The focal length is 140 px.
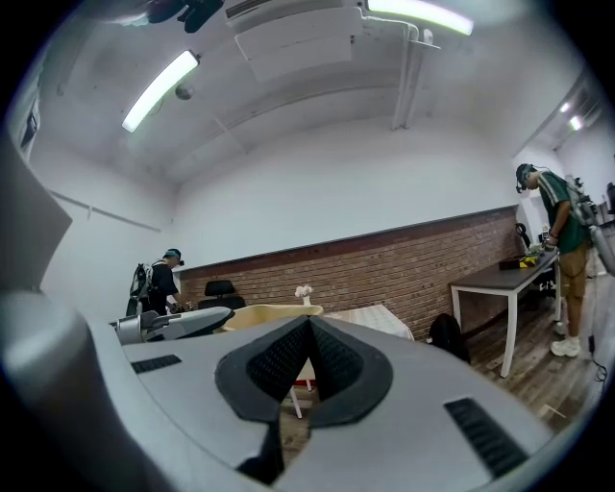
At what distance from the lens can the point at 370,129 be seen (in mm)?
1611

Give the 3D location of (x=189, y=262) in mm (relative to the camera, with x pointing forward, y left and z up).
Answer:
(1874, 1833, -288)

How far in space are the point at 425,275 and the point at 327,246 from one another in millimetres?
1126

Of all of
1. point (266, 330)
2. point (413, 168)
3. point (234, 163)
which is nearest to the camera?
point (266, 330)

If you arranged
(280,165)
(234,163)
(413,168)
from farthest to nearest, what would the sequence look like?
(234,163)
(280,165)
(413,168)

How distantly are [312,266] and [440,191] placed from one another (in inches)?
68.06

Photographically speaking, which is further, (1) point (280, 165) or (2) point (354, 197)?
(1) point (280, 165)

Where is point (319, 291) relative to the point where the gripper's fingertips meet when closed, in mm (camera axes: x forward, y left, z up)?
(1411, -126, -458)

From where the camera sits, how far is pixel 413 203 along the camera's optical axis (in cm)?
133.3

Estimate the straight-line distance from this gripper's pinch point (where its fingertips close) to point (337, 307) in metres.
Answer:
1.504

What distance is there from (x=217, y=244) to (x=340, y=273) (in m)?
1.625

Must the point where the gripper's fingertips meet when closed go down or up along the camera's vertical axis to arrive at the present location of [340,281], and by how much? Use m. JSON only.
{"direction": "down", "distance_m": 0.337}

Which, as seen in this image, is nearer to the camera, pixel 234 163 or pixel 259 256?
pixel 259 256

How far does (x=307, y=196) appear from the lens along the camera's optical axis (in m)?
1.608

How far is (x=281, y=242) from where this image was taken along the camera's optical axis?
1.575 meters

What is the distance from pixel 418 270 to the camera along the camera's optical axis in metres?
1.321

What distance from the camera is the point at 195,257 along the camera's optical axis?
1.860m

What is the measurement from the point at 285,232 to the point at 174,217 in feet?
7.988

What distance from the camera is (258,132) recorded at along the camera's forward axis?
1793 mm

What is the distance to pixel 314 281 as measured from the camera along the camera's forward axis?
61.12 inches

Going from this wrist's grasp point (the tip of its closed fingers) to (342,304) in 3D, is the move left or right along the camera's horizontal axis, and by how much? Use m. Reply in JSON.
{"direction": "right", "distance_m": 0.364}

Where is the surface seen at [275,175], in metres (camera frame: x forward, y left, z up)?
(1.774, 0.433, 0.902)

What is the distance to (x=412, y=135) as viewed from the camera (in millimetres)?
1464

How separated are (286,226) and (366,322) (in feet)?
3.951

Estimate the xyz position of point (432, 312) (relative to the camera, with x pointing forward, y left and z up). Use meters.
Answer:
(1.195, -1.339, -0.739)

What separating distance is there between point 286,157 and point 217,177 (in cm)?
123.5
